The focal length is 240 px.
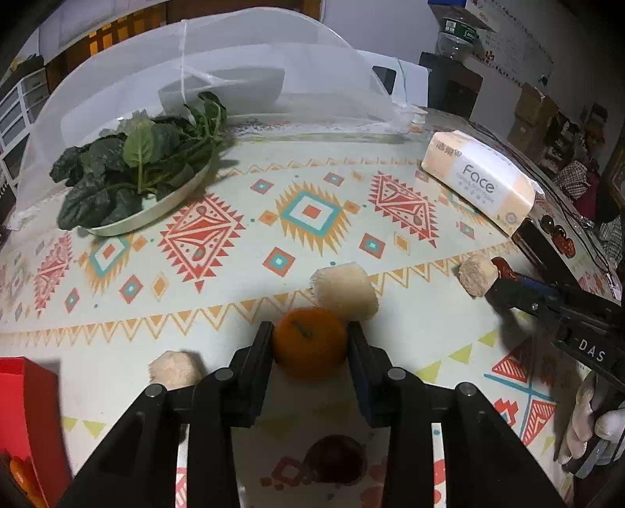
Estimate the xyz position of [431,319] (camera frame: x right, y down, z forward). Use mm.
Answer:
(80, 43, 144)

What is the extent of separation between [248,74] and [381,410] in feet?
1.35

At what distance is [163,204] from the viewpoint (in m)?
0.17

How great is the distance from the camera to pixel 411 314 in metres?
0.15

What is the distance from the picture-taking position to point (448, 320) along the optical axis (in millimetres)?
144

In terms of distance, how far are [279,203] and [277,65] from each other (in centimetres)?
23.9

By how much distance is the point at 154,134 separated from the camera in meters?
0.15

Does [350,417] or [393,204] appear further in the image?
[393,204]

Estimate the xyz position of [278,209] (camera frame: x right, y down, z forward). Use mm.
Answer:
(-28, -37, 197)

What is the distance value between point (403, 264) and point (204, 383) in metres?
0.15

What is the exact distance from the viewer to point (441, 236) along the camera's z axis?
0.20 metres

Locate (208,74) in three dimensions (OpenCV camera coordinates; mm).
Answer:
(-171, -304, 293)

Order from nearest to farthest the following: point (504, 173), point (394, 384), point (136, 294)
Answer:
point (394, 384), point (136, 294), point (504, 173)

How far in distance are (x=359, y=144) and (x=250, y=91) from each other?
155 millimetres

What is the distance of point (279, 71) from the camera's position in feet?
0.88

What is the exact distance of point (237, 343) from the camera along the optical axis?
0.13 meters

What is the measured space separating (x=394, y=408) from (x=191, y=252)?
162 millimetres

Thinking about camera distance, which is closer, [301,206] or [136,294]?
[136,294]

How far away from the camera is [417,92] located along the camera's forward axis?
0.71 meters

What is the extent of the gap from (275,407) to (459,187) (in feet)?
0.90

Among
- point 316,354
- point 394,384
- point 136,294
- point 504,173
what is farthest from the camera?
point 504,173

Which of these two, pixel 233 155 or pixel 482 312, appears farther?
pixel 233 155

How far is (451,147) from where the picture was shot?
0.22m
